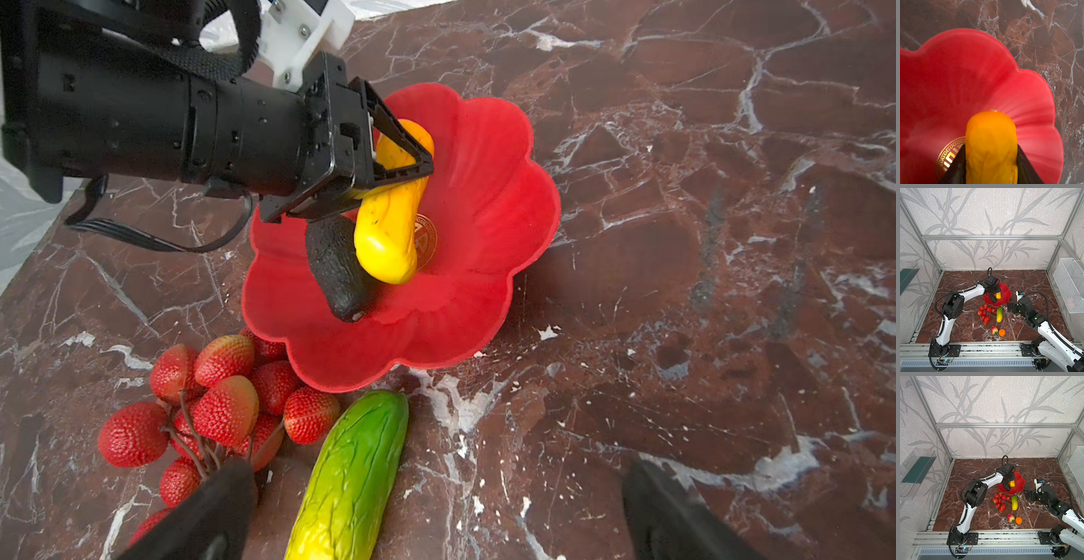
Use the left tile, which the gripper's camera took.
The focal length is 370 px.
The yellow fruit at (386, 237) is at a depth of 26 cm.
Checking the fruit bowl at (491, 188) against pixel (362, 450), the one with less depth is pixel (362, 450).
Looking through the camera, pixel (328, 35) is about 23 cm away.
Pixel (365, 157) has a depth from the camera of 20 cm.
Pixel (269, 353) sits 29 cm from the camera.
